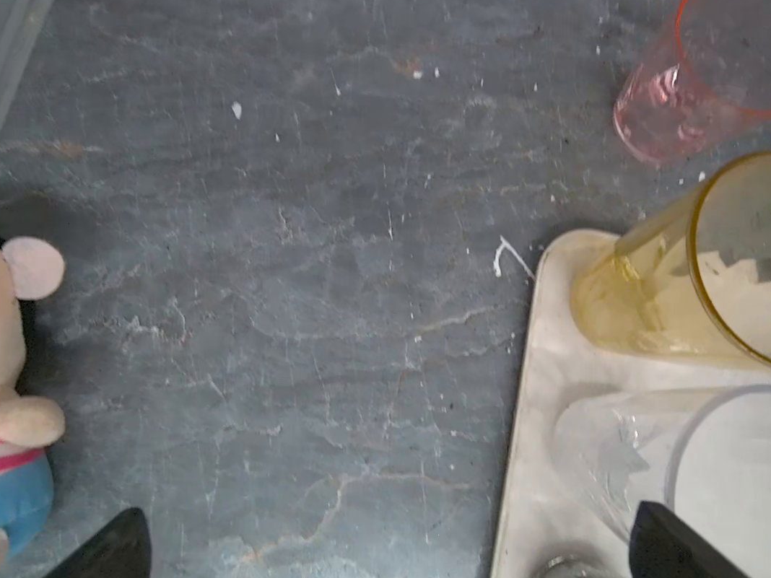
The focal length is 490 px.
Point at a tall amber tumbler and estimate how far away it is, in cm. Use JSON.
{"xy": [756, 293], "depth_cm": 23.7}
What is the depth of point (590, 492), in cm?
26.0
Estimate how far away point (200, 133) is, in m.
0.332
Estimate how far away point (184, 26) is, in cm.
34.5
